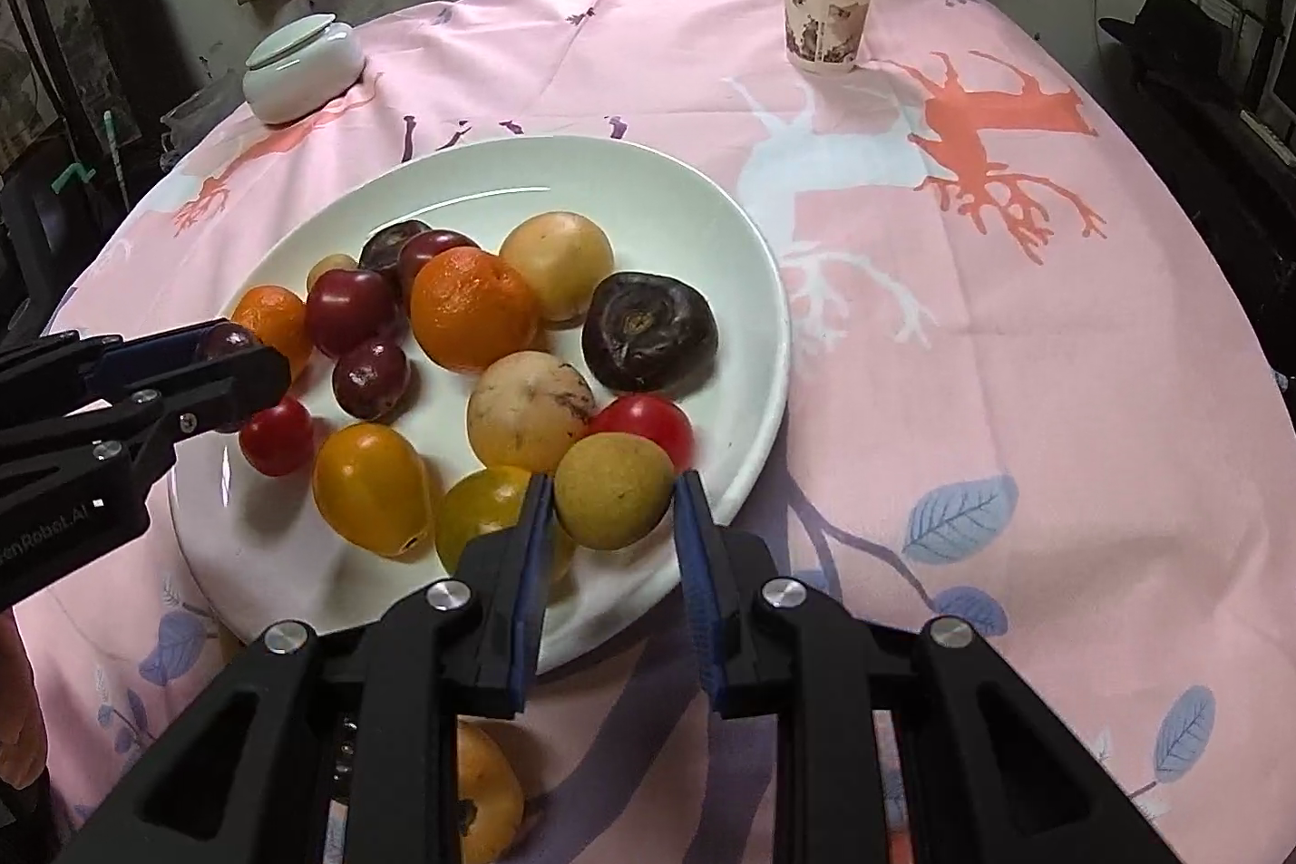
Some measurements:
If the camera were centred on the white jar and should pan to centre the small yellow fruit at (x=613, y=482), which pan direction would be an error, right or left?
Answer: left
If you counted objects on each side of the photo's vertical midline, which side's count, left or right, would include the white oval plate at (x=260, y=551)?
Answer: left
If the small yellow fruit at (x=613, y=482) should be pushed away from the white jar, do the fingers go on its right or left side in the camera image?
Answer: left
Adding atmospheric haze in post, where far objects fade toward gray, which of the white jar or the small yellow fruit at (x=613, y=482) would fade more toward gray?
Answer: the white jar
